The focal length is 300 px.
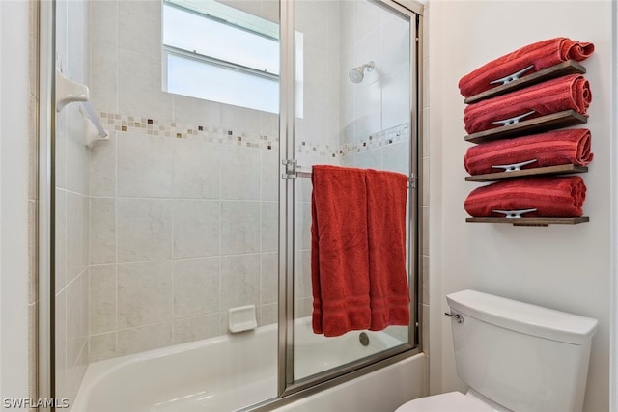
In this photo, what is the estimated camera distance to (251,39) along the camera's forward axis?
1.75m

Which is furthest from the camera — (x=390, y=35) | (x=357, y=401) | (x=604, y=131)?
(x=390, y=35)

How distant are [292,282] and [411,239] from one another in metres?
0.68

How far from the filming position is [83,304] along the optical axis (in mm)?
1236

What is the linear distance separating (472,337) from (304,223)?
755 millimetres

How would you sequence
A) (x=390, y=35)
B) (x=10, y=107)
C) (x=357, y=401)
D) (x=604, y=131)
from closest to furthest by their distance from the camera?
(x=10, y=107) → (x=604, y=131) → (x=357, y=401) → (x=390, y=35)

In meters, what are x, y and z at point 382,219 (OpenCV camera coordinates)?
(0.32, 0.06, 1.29)

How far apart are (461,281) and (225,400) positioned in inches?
50.6

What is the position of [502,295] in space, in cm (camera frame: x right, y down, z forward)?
(78, 36, 122)

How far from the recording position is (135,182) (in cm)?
144

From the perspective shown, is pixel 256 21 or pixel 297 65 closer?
pixel 297 65

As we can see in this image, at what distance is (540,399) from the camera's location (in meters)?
0.95

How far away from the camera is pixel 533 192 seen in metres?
1.00

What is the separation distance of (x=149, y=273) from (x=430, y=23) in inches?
72.9

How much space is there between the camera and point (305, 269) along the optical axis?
118cm

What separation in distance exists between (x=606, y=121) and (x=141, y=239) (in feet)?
6.15

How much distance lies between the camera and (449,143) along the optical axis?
143 cm

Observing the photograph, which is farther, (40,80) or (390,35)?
(390,35)

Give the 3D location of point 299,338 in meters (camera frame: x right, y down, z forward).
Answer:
(-0.04, 0.52, 1.20)

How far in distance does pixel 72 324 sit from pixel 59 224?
425mm

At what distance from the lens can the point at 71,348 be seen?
1008 mm

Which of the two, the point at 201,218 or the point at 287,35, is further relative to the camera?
the point at 201,218

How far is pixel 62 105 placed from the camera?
2.63 feet
